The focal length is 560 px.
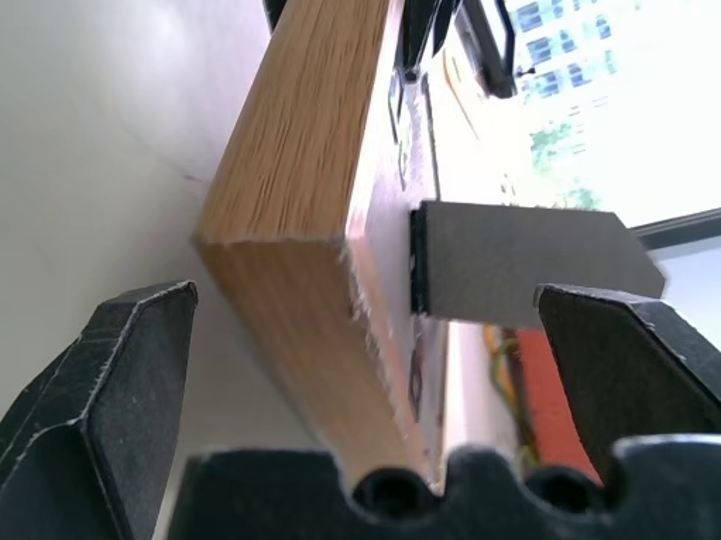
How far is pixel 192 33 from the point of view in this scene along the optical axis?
165 millimetres

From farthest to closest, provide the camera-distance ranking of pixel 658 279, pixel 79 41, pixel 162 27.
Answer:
pixel 658 279, pixel 162 27, pixel 79 41

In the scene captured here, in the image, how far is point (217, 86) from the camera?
0.170m

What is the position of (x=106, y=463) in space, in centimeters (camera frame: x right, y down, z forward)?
(-2.8, 2.2, 6.0)

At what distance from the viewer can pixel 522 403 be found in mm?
402

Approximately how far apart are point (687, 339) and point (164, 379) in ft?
0.236

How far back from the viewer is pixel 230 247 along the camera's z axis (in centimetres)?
8.2

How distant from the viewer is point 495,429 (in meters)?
0.363

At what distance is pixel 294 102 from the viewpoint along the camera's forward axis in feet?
0.331

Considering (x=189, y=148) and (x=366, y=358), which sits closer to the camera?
(x=366, y=358)

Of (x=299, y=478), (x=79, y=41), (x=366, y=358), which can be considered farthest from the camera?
(x=79, y=41)

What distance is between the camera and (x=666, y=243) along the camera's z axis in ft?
2.616

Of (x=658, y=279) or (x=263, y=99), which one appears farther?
(x=658, y=279)

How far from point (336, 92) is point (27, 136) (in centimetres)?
6.3

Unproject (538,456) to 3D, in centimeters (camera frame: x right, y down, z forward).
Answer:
(12.2, 12.9, 38.6)

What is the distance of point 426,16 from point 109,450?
0.120 m

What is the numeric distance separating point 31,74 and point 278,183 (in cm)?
6.7

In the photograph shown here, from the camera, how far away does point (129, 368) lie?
68 millimetres

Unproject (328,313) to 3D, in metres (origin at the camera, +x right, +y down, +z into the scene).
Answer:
(-0.005, 0.007, 0.092)

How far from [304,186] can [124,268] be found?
0.183 ft

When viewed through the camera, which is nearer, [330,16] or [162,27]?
[330,16]

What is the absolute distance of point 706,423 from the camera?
6.3 cm
